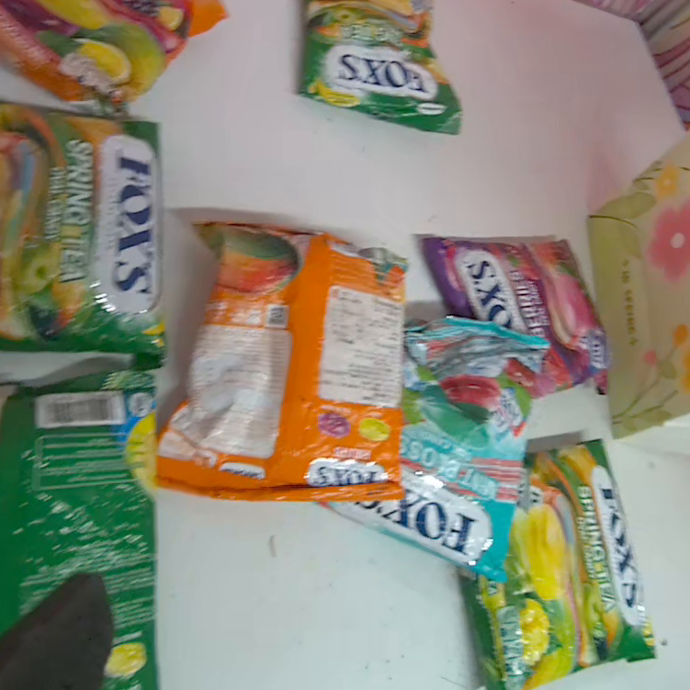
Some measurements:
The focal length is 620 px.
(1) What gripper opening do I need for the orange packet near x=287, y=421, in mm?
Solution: 115 mm.
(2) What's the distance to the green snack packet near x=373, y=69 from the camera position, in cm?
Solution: 48.1 cm.
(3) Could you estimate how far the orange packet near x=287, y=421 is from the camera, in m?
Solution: 0.322 m.
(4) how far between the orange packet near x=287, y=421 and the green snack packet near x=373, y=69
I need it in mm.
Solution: 272 mm.
